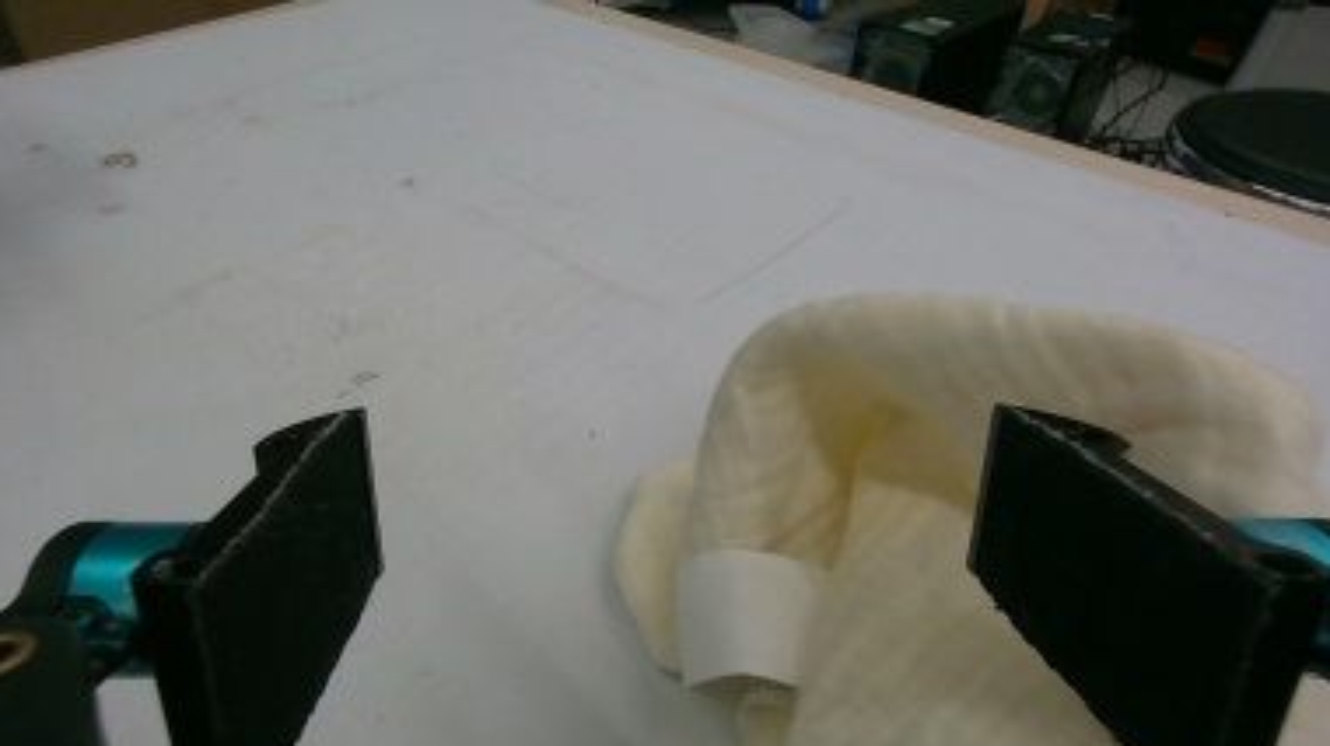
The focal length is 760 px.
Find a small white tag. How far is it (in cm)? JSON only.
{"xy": [743, 618], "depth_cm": 15.7}
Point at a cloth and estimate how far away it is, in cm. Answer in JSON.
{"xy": [936, 474], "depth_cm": 16.0}
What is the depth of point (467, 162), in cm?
38.5
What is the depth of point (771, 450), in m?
0.169
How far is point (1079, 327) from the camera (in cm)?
11.7
